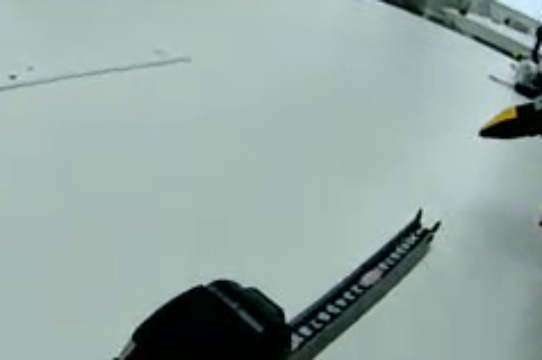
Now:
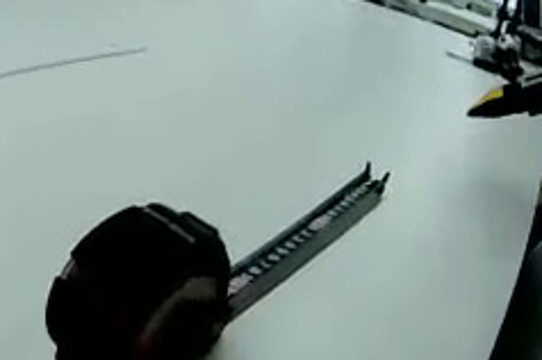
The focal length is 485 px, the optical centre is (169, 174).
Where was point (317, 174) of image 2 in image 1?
[362, 217]
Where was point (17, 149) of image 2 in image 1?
[59, 169]
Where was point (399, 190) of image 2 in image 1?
[447, 238]
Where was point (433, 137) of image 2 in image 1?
[479, 177]
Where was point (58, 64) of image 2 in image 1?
[101, 71]
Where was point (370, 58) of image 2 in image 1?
[415, 79]
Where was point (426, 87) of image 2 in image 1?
[471, 117]
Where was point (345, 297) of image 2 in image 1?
[390, 358]
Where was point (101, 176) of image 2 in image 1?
[147, 208]
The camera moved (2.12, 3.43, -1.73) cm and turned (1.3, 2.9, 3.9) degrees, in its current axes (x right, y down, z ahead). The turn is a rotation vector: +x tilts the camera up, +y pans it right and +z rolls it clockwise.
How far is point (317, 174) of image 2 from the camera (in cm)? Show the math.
Same point in image 1: (362, 217)
Lens distortion: too large to triangulate
Depth by eye ≈ 42.9 cm
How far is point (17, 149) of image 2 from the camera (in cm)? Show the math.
Same point in image 1: (59, 169)
Lens distortion: too large to triangulate
Depth by eye ≈ 41.2 cm
